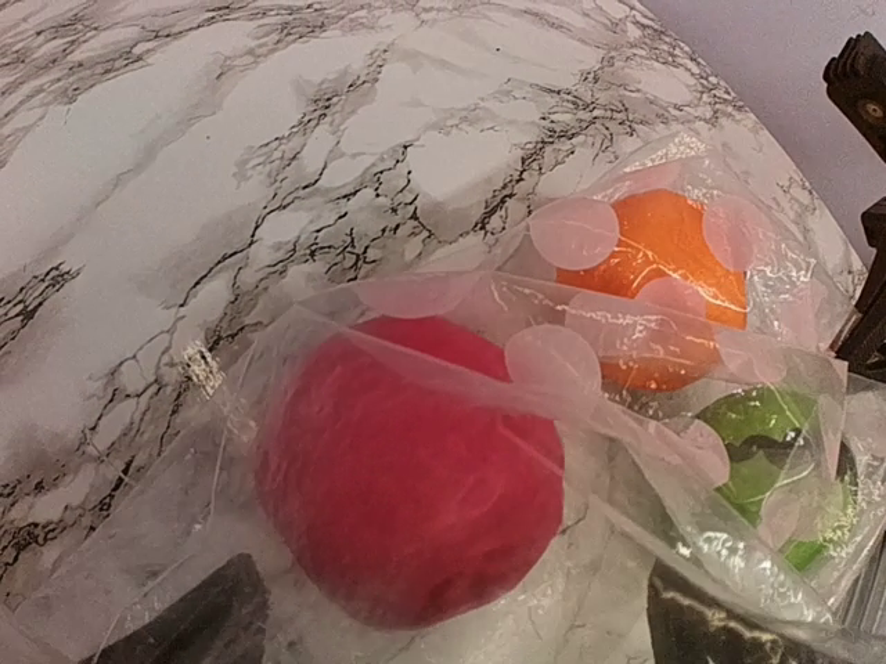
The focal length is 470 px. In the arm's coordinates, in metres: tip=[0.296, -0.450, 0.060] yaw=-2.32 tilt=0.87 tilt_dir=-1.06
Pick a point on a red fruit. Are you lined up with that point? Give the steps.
Red fruit: pixel (413, 498)
Where the gripper would land, going straight down: (403, 564)
Error right in the picture ≈ -0.009 m, after correcting for the viewing angle (in raw pixels, the point is right of the landing spot)
Error up in the picture ≈ 0.020 m
Picture right, in the arm's axes = (cos(yaw), sin(yaw)) = (cos(-2.32), sin(-2.32)) = (-0.681, -0.732)
Picture up, in the arm's axes = (-sin(yaw), cos(yaw)) = (0.732, -0.681)
Move = error right × picture right + error up × picture up = -0.009 × (-0.681, -0.732) + 0.020 × (0.732, -0.681) = (0.021, -0.007) m
Goal = tip + move = (0.296, -0.450) + (0.021, -0.007) = (0.317, -0.457) m
Distance to move = √(0.021² + (-0.007)²) = 0.022 m
Lined up (within 0.02 m)? 0.022 ≥ 0.02, so no
